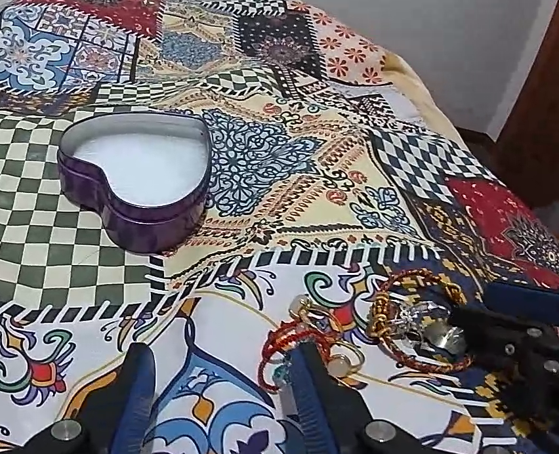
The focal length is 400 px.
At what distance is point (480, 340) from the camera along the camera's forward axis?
0.16m

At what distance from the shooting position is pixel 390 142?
33.9cm

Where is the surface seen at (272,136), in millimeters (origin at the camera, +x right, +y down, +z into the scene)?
(-5, -74, 328)

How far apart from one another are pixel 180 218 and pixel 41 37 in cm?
41.2

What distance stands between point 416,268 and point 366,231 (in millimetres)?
35

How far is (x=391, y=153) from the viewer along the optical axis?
33.0 cm

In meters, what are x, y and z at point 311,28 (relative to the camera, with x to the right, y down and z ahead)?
(0.070, -0.378, 0.706)

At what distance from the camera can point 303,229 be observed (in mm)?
213

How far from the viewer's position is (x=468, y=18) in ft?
5.19

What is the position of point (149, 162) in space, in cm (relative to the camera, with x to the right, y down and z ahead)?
(-8.0, -4.1, 24.0)

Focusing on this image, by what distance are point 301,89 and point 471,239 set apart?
0.936ft

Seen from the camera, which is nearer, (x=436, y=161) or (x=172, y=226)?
(x=172, y=226)

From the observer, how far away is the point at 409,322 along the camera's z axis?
18.1cm

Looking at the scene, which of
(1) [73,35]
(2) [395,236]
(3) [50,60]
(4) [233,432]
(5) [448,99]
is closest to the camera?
(4) [233,432]

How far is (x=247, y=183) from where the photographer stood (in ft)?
0.93

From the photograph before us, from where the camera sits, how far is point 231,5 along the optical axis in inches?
27.42

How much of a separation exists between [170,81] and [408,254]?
0.37m

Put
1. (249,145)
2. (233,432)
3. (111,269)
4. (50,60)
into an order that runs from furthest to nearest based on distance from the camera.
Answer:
1. (50,60)
2. (249,145)
3. (111,269)
4. (233,432)

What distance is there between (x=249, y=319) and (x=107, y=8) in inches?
23.91

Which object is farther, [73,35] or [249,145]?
[73,35]

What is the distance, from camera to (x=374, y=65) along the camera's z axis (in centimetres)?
69.1

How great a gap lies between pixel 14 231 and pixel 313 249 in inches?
6.69

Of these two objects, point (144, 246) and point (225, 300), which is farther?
point (144, 246)
